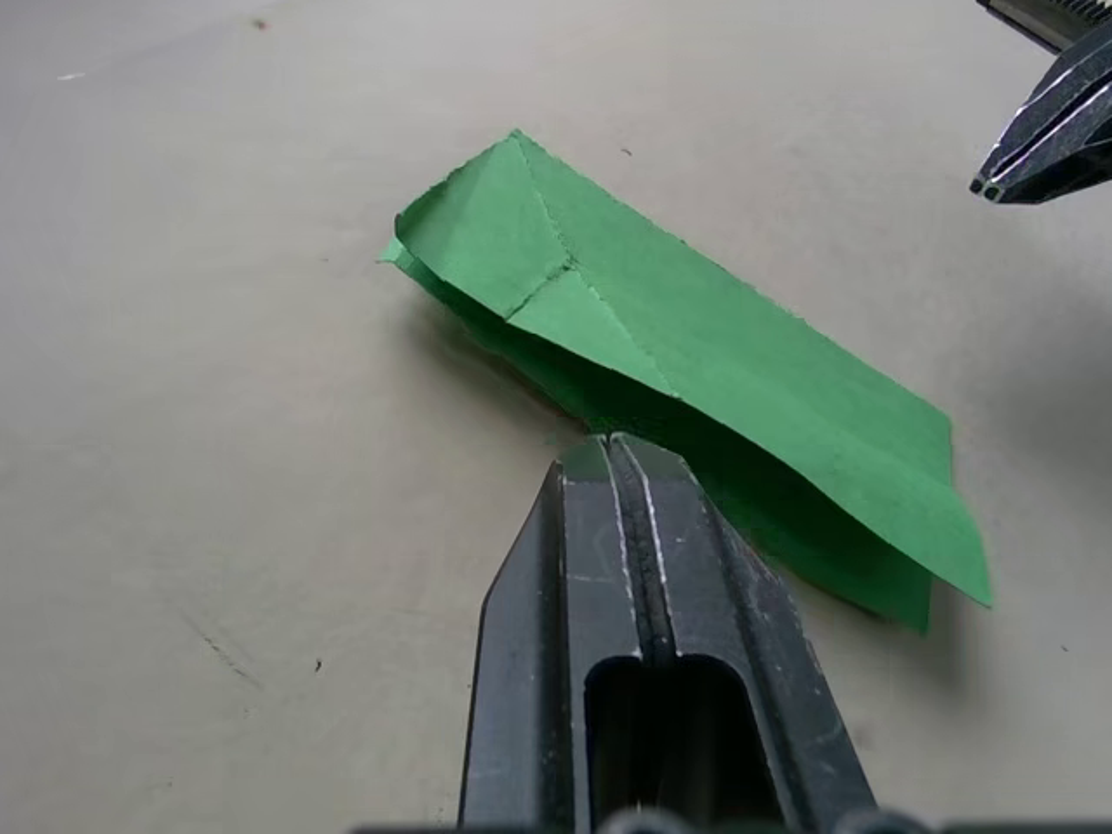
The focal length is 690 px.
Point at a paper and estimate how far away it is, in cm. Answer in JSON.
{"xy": [817, 478], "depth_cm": 13.1}
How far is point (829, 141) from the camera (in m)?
0.240
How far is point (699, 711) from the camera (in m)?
0.060
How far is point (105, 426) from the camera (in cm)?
12.4
